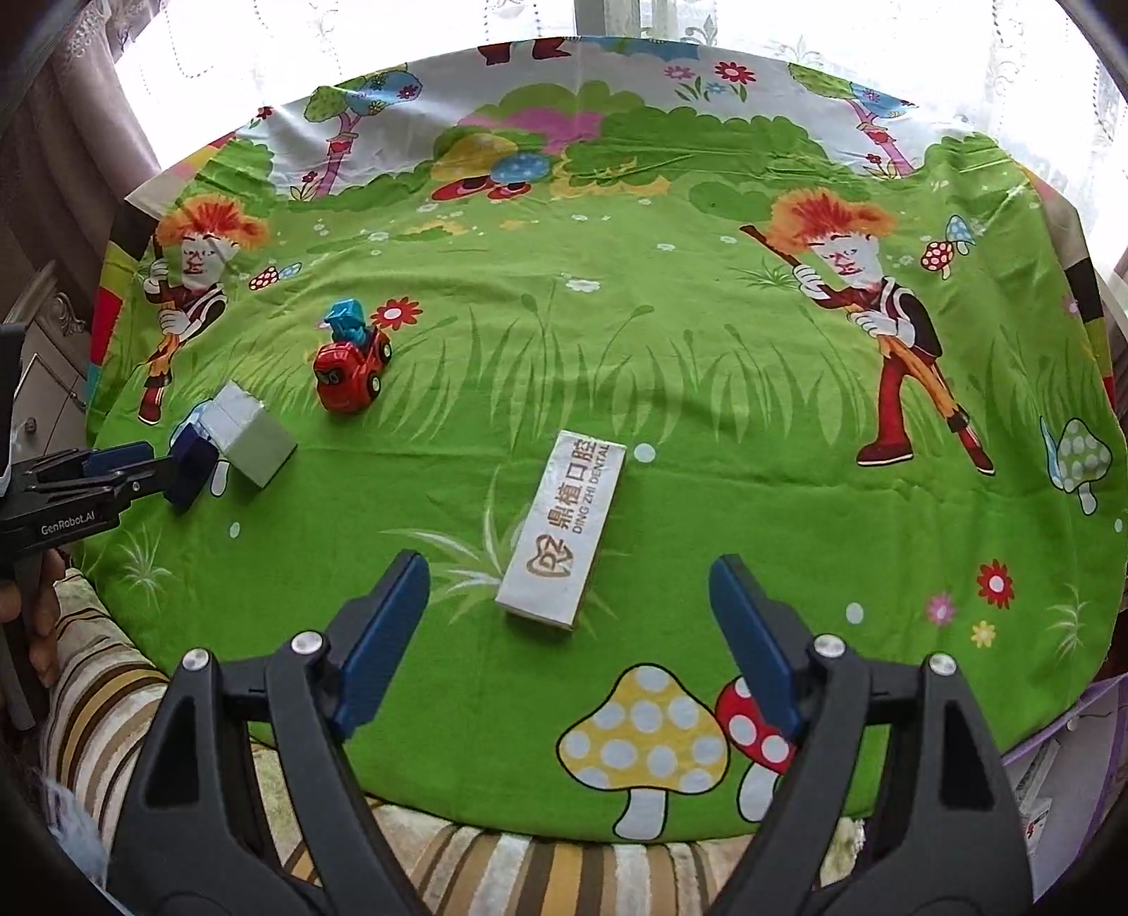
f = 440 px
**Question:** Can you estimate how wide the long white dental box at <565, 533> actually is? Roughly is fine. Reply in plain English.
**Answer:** Close to 3 centimeters.

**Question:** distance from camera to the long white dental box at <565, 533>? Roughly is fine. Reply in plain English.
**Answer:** The depth is 16 centimeters.

